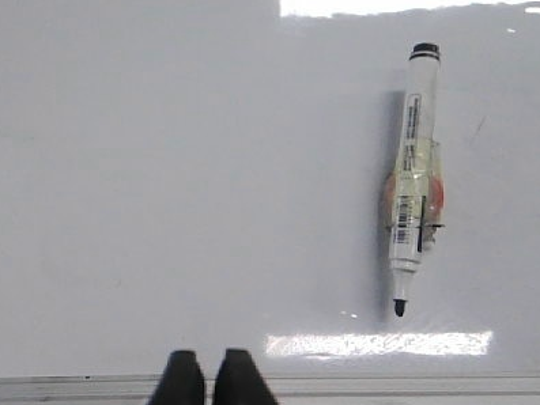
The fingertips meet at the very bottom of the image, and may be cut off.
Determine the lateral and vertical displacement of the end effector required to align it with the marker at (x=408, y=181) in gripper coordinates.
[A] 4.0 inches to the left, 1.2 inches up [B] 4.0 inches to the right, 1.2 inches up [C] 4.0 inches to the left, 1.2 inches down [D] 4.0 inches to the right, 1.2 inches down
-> D
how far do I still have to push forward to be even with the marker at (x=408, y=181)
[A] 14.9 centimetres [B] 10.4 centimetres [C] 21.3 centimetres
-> C
